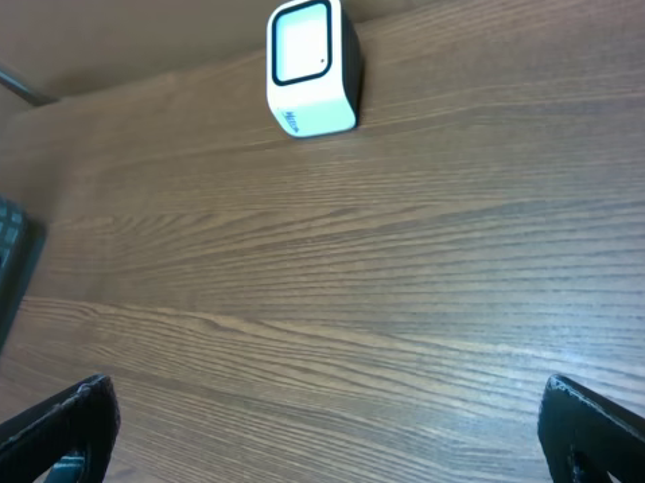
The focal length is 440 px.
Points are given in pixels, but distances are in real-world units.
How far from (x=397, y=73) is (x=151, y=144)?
37.6cm

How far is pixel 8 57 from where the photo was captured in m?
0.82

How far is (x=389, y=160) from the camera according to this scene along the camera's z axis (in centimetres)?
43.8

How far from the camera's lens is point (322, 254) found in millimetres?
433

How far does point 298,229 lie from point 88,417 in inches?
14.91

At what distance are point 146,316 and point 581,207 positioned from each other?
460 mm

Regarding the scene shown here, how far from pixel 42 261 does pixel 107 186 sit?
152 millimetres

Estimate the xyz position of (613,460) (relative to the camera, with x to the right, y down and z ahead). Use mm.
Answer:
(48, 36, 71)

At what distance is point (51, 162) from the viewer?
2.515 feet

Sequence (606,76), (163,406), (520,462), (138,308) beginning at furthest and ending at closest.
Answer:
(138,308) > (163,406) > (606,76) > (520,462)

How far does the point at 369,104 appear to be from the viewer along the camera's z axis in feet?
1.57

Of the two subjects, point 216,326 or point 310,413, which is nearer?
point 310,413

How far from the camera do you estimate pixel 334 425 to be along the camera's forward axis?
364 mm

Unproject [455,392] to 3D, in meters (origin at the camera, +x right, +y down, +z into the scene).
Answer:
(0.102, 0.115, 0.331)

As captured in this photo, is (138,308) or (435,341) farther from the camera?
(138,308)

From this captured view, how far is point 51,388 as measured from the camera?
54.3 cm

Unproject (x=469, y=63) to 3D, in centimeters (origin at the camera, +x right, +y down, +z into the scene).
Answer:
(14.9, -18.0, 43.8)

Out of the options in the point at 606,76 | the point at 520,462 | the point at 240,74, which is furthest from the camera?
the point at 240,74

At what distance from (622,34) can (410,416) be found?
374 millimetres

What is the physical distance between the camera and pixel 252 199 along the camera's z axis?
1.657ft

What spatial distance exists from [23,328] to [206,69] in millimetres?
459

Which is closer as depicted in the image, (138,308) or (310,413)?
(310,413)

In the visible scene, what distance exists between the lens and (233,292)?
0.47 m
